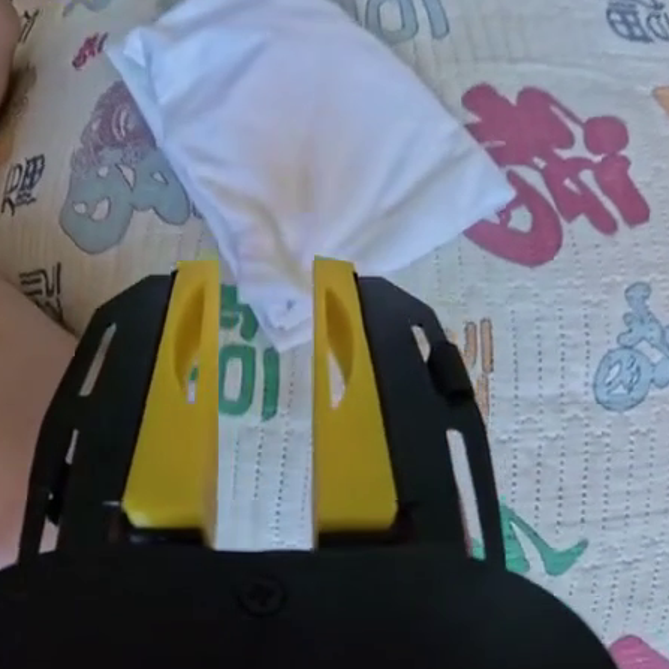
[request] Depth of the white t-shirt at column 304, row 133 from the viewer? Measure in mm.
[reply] It's about 275 mm away.
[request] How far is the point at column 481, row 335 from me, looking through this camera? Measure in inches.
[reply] I'd say 9.4 in.
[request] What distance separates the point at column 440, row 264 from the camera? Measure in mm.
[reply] About 248 mm from the camera.
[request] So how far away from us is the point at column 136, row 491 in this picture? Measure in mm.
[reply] Looks like 62 mm.
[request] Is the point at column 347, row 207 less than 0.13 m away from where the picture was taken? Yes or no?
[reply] no
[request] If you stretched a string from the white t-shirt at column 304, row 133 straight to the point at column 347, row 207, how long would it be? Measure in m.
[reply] It's about 0.068 m.
